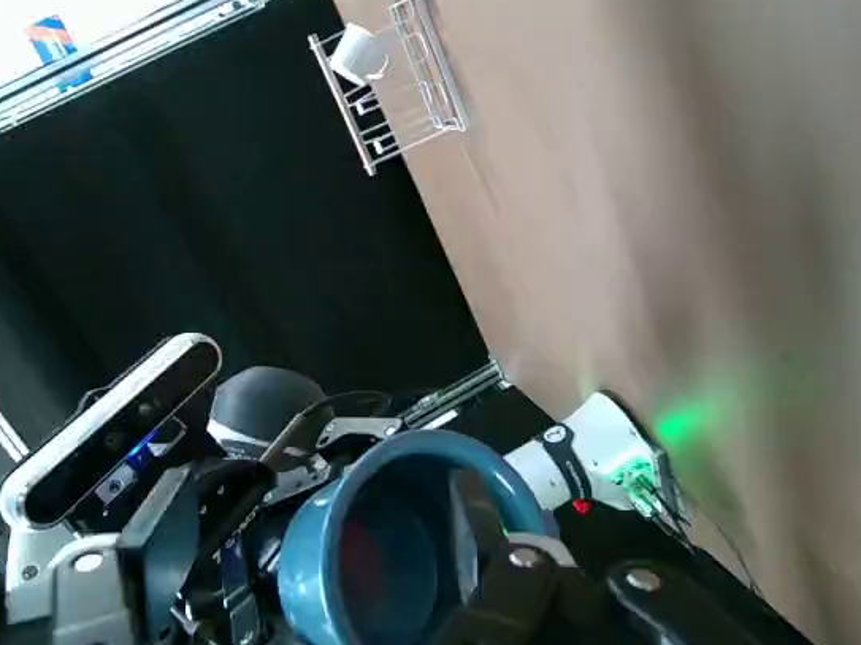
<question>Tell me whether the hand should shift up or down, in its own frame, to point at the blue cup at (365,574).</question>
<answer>Go down.</answer>
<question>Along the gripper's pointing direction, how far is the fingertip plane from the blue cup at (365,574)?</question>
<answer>Still 0.024 metres.</answer>
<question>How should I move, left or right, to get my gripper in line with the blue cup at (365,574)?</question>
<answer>Easy: right.</answer>
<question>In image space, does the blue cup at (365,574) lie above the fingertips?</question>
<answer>No.</answer>
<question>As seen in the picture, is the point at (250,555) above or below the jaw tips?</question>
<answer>In the picture, the point at (250,555) is below the jaw tips.</answer>
